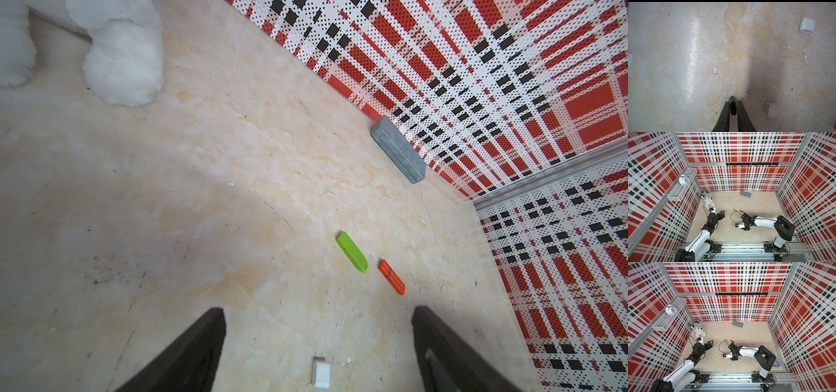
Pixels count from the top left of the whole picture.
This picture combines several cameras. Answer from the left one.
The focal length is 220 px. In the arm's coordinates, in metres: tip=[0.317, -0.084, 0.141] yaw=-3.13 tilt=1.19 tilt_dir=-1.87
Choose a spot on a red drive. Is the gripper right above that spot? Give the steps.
Red drive: at (391, 275)
Going straight down, the gripper lands at: (221, 337)
Error right in the picture ≈ 0.231 m
Error up in the picture ≈ 0.082 m
Picture right, in the arm's axes = (cos(yaw), sin(yaw)) = (cos(-3.13), sin(-3.13)) = (-1.000, -0.012)
Picture up, in the arm's axes = (-sin(yaw), cos(yaw)) = (0.012, -1.000)
Move = error right × picture right + error up × picture up = 0.231 × (-1.000, -0.012) + 0.082 × (0.012, -1.000) = (-0.230, -0.085) m
Target = tip + move = (0.317, -0.084) + (-0.230, -0.085) = (0.087, -0.169) m
Length of the move = √((-0.230)² + (-0.085)²) = 0.245 m
Lined up (within 0.02 m)? 0.245 ≥ 0.02, so no
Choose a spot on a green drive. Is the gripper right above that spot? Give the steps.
Green drive: at (352, 250)
Going straight down, the gripper lands at: (221, 337)
Error right in the picture ≈ 0.149 m
Error up in the picture ≈ 0.100 m
Picture right, in the arm's axes = (cos(yaw), sin(yaw)) = (cos(-3.13), sin(-3.13)) = (-1.000, -0.012)
Picture up, in the arm's axes = (-sin(yaw), cos(yaw)) = (0.012, -1.000)
Move = error right × picture right + error up × picture up = 0.149 × (-1.000, -0.012) + 0.100 × (0.012, -1.000) = (-0.148, -0.102) m
Target = tip + move = (0.317, -0.084) + (-0.148, -0.102) = (0.169, -0.186) m
Length of the move = √((-0.148)² + (-0.102)²) = 0.180 m
Lined up (within 0.02 m)? 0.180 ≥ 0.02, so no
